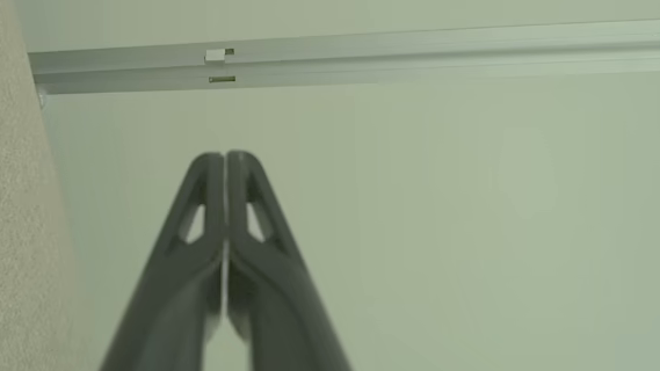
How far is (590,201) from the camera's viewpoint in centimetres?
84.8

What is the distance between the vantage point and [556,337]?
38.70 inches

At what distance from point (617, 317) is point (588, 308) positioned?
1.97 inches

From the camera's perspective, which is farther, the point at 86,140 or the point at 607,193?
the point at 607,193

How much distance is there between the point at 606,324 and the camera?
974 millimetres

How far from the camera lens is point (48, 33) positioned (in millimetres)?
638

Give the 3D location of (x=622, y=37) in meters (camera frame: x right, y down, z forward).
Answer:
(0.330, -0.172, 0.713)

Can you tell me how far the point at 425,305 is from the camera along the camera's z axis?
3.040 feet

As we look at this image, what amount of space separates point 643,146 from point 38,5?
783mm

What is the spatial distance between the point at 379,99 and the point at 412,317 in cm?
37.3

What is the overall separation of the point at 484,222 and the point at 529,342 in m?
0.254

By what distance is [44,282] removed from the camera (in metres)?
0.361

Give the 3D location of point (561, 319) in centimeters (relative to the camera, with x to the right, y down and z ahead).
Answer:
(34.3, 20.0, 96.2)

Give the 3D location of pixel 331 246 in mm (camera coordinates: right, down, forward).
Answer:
(-1, 88, 858)

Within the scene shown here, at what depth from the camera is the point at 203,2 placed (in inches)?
25.53

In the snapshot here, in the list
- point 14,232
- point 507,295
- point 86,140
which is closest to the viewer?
point 14,232

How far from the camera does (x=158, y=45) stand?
0.668 metres

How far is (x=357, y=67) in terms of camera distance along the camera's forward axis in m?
0.720

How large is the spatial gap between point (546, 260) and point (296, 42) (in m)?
0.489

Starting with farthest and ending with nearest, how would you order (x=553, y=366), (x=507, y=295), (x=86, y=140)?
(x=553, y=366) > (x=507, y=295) > (x=86, y=140)

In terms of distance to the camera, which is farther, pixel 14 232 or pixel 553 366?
pixel 553 366

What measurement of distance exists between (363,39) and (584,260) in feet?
1.535

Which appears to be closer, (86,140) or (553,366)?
(86,140)
